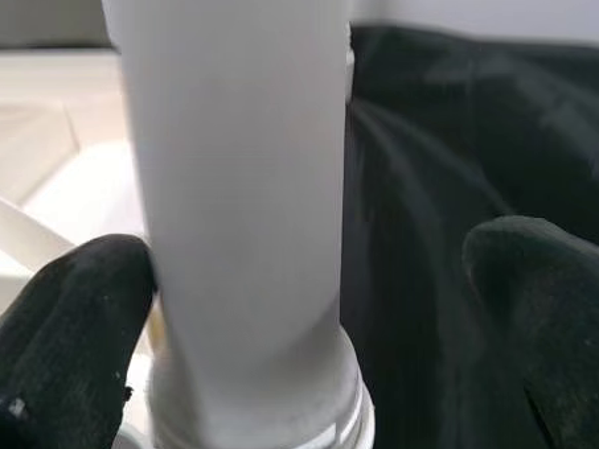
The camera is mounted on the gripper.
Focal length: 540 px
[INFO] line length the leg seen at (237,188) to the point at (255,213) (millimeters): 5
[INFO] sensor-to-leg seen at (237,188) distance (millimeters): 81
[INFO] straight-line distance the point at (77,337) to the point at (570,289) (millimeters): 66
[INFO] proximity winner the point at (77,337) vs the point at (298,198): point at (77,337)
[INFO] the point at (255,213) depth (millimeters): 84
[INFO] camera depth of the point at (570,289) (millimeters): 76
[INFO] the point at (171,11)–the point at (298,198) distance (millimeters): 35
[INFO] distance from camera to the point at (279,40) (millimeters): 73
